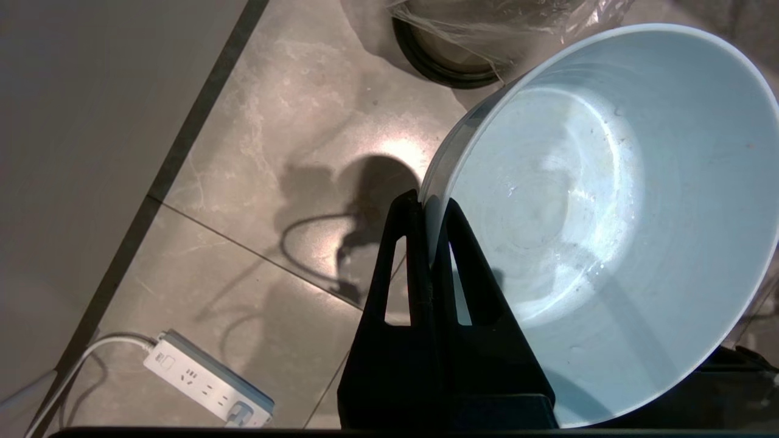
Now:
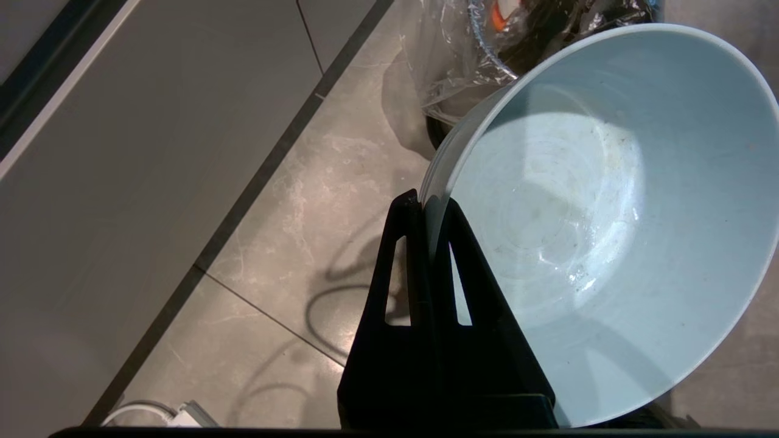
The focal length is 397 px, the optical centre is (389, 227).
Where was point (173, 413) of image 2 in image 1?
[153, 342]
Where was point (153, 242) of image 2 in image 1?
[91, 182]
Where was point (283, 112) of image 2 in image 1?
[223, 16]
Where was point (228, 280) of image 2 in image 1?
[188, 209]
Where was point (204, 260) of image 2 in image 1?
[158, 189]
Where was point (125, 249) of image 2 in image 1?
[58, 194]
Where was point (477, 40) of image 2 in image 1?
out of view
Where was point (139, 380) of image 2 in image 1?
[111, 313]
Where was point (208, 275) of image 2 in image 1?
[165, 205]
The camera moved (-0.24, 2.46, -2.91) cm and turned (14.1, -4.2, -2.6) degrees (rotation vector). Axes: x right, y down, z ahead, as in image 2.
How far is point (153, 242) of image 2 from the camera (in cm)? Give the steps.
In image 1: (91, 182)
Lens distortion: small
Without the rotation = (91, 182) rotated by (-14.1, 4.2, 2.6) degrees = (135, 268)
Disparity in y = 268 - 242 = 26 px
Pixels from centre = 268 - 227 = 41 px
Depth = (focal length × move down - pixels from centre × move ahead) / disparity = (397 × 2.46 - 41 × (-2.91)) / 26 = (976.62 - (-119.31)) / 26 = 1095.93 / 26 = 42.2 cm
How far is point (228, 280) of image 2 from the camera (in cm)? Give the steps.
In image 1: (188, 209)
Lens distortion: small
Without the rotation = (188, 209) rotated by (-14.1, 4.2, 2.6) degrees = (219, 298)
Disparity in y = 298 - 280 = 18 px
Pixels from centre = 298 - 227 = 71 px
Depth = (focal length × move down - pixels from centre × move ahead) / disparity = (397 × 2.46 - 71 × (-2.91)) / 18 = (976.62 - (-206.61)) / 18 = 1183.23 / 18 = 65.7 cm
